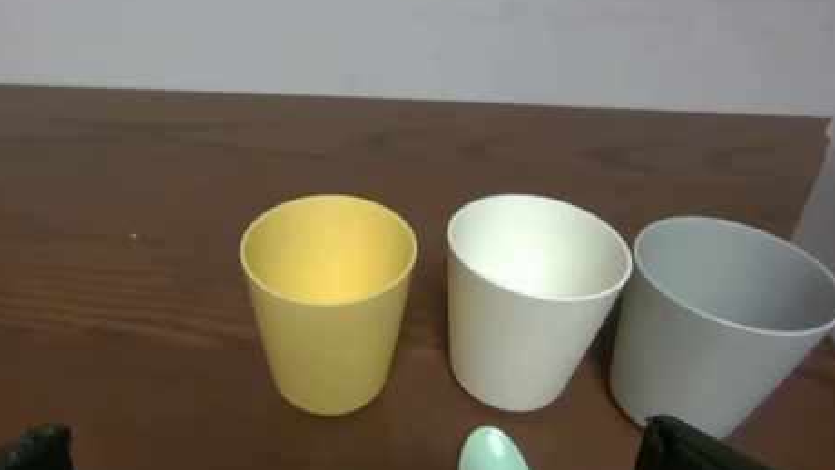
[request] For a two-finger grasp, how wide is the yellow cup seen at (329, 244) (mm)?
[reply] 66
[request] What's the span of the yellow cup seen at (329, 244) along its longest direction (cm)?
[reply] 10.1
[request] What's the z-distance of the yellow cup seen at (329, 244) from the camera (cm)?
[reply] 29.3
